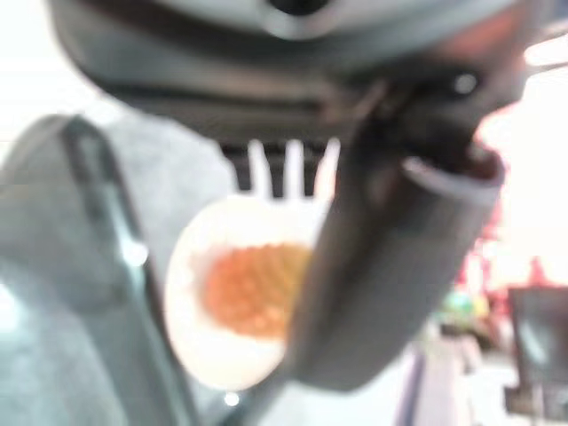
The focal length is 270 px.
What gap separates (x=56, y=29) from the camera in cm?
4.0

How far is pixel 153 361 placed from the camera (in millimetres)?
175

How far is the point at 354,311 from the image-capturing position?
0.068m

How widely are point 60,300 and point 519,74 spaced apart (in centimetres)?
21.1

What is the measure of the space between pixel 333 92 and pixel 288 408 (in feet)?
1.173

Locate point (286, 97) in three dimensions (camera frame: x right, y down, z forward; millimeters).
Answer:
(-2, -26, 54)

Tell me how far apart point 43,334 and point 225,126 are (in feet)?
0.526

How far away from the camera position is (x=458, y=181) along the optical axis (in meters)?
0.047

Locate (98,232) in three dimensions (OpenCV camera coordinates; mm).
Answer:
(-122, 6, 166)

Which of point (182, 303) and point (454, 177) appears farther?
point (182, 303)

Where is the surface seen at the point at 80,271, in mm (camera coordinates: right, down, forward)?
(-126, 28, 156)

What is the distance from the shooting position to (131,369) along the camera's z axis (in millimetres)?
167

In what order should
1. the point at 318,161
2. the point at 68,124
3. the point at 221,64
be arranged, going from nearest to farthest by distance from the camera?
1. the point at 221,64
2. the point at 318,161
3. the point at 68,124

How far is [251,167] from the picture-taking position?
11.9 centimetres

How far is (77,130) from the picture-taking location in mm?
169

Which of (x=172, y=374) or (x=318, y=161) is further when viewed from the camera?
(x=172, y=374)

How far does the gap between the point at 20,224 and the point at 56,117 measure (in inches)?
2.70

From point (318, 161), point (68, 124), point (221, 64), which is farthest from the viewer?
point (68, 124)

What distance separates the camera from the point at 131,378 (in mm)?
166

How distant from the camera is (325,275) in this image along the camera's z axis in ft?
0.229

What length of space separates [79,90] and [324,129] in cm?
19.8

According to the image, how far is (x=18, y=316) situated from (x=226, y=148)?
140 millimetres

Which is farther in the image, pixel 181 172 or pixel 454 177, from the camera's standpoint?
pixel 181 172
